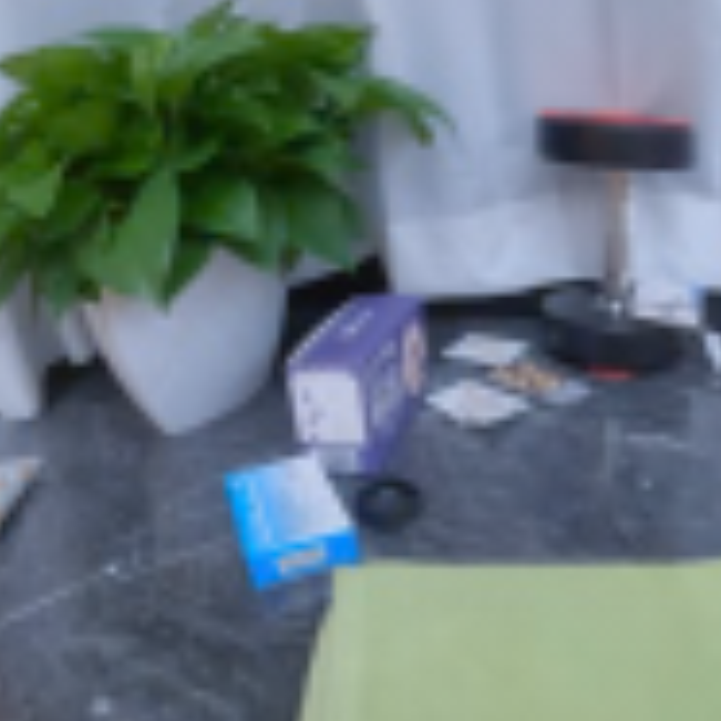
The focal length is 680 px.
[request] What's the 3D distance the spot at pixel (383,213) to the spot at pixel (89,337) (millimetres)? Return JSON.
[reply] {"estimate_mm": 399}
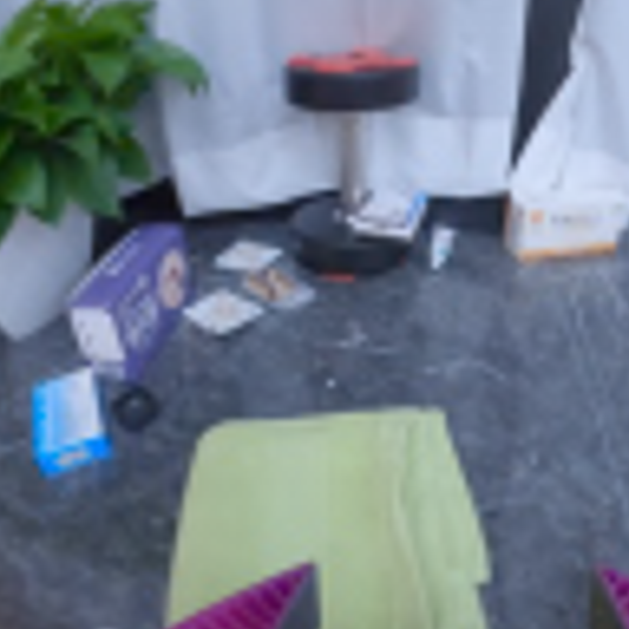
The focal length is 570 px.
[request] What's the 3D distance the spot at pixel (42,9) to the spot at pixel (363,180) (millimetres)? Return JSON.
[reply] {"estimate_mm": 477}
